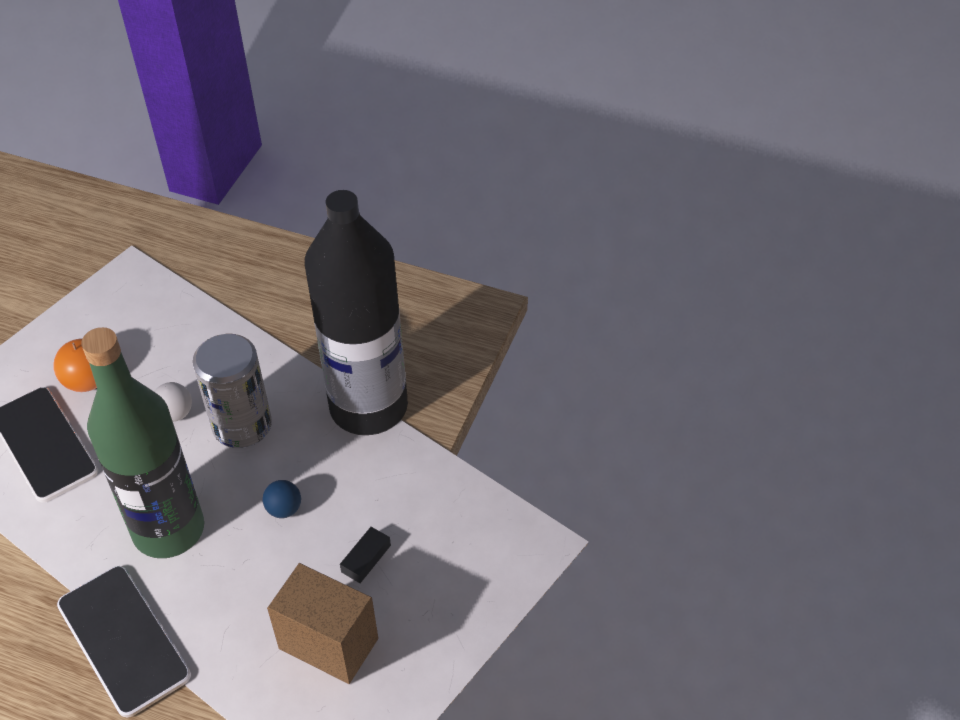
Find the depth of the box near 323,622. Measure in m. A rough figure will do.
Answer: 1.2 meters
Estimate the camera's range to the block near 365,554. Measure in m. A rough figure will do.
Answer: 1.3 meters
The bottle near 357,319 — depth in m? A rough figure will do.
Answer: 1.3 meters
Say the depth of the ball near 175,399. Measure in m. A rough figure will do.
Answer: 1.4 meters
As seen in the photo, which lies farther from the camera: point 498,32 or point 161,447?
Answer: point 498,32
For this image, determine the depth of point 94,567. Measure in m. A rough figure will do.
Answer: 1.4 meters
What's the range from the camera to point 89,586 in m? A rough figure will do.
Answer: 1.3 meters
point 810,43 or point 215,436 nearer to camera
Answer: point 215,436
